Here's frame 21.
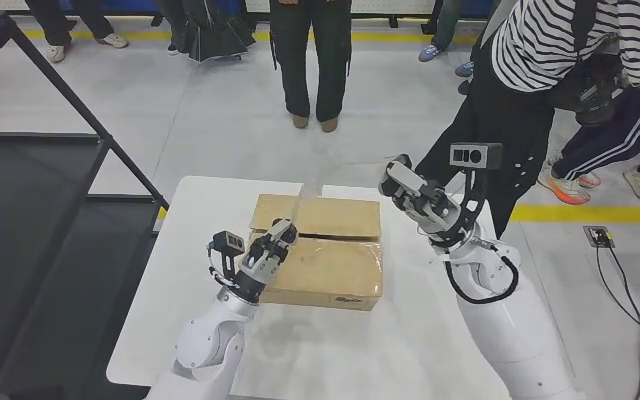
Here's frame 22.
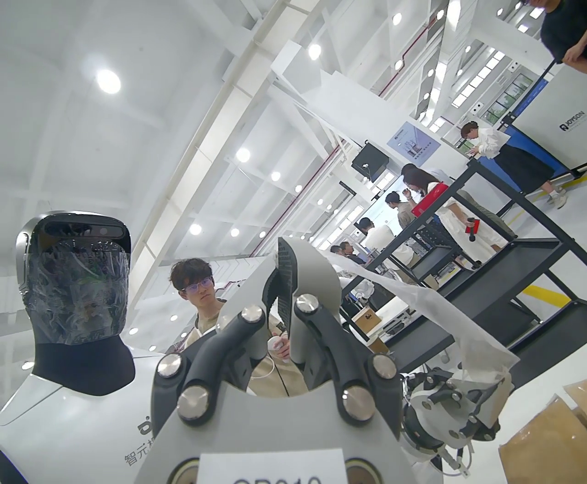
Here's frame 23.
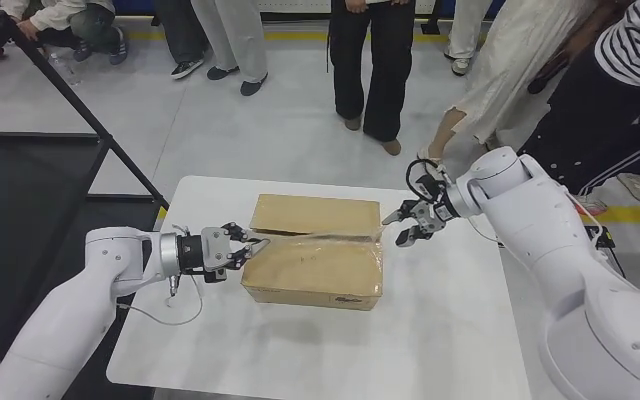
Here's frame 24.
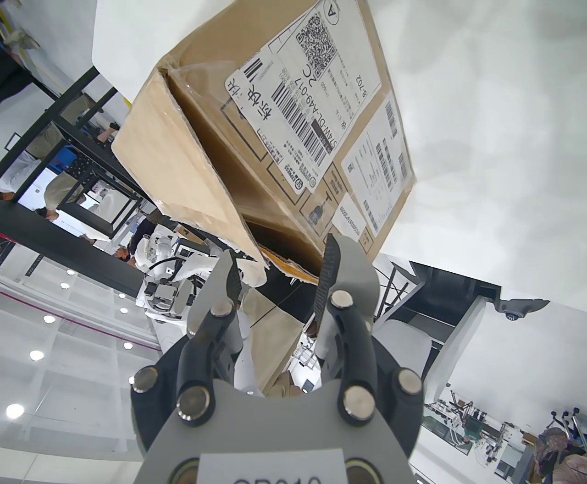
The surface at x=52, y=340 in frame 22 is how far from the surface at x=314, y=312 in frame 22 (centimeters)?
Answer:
around 43.7 cm
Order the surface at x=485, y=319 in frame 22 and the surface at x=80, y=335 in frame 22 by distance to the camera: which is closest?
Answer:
the surface at x=80, y=335 in frame 22
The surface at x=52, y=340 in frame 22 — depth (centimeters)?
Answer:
around 30.3 cm
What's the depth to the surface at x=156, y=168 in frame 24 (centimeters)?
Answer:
around 19.9 cm
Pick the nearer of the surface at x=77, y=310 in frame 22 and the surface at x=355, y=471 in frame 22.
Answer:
the surface at x=355, y=471 in frame 22
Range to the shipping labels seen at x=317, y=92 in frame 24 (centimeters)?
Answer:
around 13.9 cm
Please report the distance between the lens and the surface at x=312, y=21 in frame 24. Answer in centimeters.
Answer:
around 12.3 cm
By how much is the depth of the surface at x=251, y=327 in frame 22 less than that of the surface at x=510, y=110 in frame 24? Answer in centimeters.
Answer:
7.6 cm
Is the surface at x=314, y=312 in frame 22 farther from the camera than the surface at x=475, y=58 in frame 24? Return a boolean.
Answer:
false
